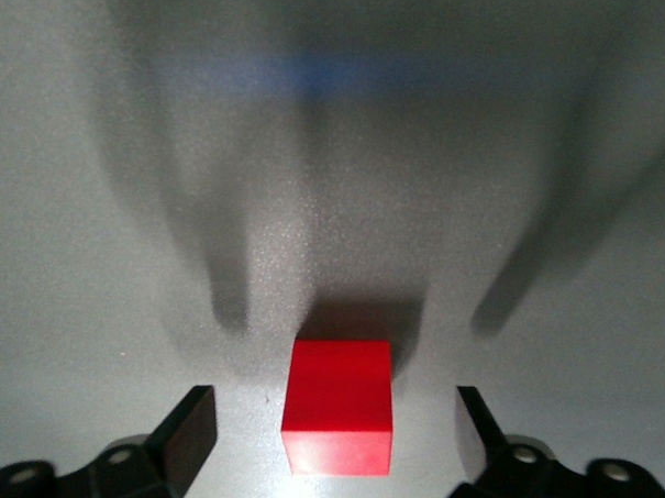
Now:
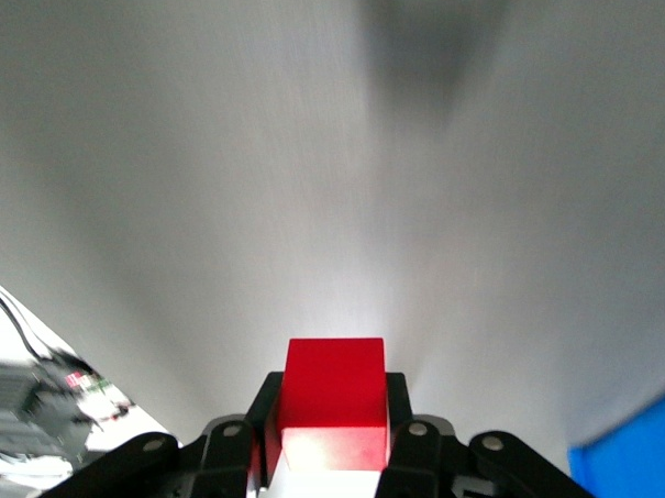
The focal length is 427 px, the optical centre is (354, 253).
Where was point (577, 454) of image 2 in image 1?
out of view
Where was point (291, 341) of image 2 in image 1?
moved
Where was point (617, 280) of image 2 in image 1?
out of view
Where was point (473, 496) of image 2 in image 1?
on the gripper
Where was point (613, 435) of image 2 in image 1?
out of view
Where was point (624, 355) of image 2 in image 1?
out of view
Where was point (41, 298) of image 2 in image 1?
out of view
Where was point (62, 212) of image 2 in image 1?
out of view
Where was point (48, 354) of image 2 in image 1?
out of view
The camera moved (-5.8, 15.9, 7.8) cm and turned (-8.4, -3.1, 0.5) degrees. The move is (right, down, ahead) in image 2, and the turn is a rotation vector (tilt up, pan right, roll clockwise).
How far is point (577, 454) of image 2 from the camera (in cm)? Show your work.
Match in image 1: out of view, so can't triangulate
Depth ≈ 52.2 cm
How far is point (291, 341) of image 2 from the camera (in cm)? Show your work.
Match in image 1: it moved, so can't triangulate
Depth ≈ 15.4 cm
